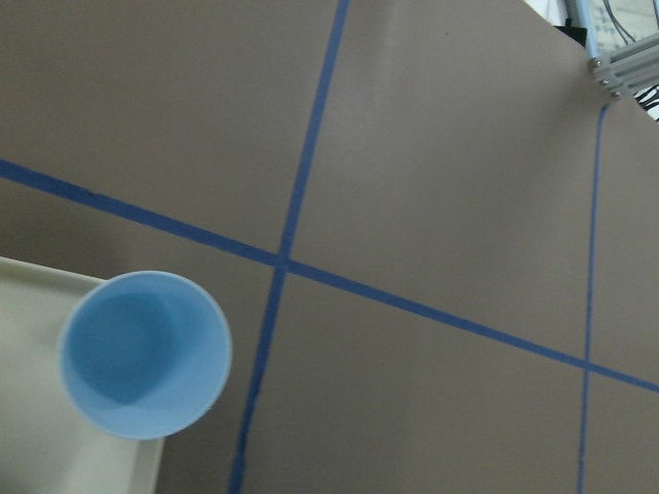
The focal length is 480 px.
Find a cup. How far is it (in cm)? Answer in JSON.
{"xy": [145, 342], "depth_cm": 29.5}
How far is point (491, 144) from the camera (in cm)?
50.2
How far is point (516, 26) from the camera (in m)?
0.55
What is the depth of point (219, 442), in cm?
31.9
